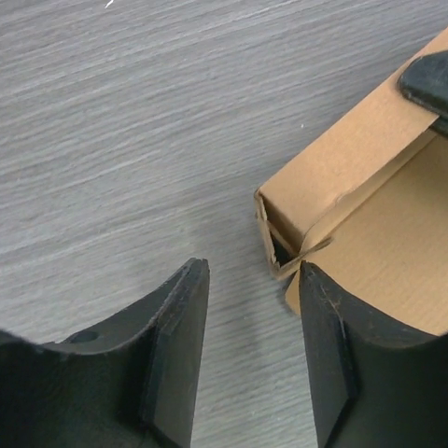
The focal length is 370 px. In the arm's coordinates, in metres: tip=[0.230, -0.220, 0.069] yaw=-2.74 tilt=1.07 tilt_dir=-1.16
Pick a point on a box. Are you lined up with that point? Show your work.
Box: pixel (416, 229)
Where the gripper would land if lowered vertically: (254, 277)
Gap right in the picture ≈ 0.091 m
Gap up in the picture ≈ 0.027 m
Picture right, in the arm's axes = (cos(yaw), sin(yaw)) = (cos(-2.74), sin(-2.74)) = (-0.920, -0.391)
Picture up, in the arm's axes = (-sin(yaw), cos(yaw)) = (0.391, -0.920)
Move = gap right · picture right + gap up · picture up = 0.091 · (-0.920, -0.391) + 0.027 · (0.391, -0.920) = (-0.073, -0.060) m
Target = tip + move = (0.230, -0.220) + (-0.073, -0.060) = (0.157, -0.280) m
Distance to move = √((-0.073)² + (-0.060)²) = 0.094 m
Lined up (within 0.02 m)? 0.094 ≥ 0.02, so no
